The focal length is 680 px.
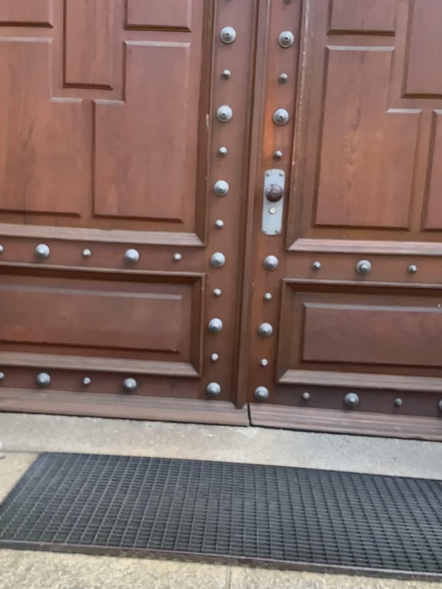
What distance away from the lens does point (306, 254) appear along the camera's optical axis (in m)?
3.01

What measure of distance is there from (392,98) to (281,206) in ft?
2.07

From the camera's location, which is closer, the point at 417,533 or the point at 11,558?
the point at 11,558

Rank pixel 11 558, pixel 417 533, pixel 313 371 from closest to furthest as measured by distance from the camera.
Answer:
pixel 11 558
pixel 417 533
pixel 313 371

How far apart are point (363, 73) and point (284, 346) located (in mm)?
1202

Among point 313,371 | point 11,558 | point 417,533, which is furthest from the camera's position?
point 313,371

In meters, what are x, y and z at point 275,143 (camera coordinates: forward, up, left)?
(2.95, 0.64, -0.23)

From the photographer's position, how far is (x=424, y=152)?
294 cm

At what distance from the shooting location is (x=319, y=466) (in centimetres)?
260

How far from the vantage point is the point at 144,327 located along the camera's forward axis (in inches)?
122

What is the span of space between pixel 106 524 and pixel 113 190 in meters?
1.49

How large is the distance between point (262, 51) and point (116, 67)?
618 millimetres

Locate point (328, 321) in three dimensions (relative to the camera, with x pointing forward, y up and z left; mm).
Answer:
(3052, -118, -478)

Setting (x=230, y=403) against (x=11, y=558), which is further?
(x=230, y=403)

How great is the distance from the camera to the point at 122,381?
124 inches

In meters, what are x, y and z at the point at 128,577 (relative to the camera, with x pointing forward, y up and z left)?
(1.81, -0.77, 0.25)

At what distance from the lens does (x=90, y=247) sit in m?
3.03

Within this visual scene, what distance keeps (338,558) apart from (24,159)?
2.08m

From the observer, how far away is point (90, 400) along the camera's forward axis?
3.08m

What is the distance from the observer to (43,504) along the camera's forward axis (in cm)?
216

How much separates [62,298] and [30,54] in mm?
1058

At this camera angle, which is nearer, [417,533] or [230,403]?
[417,533]

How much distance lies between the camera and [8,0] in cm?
290
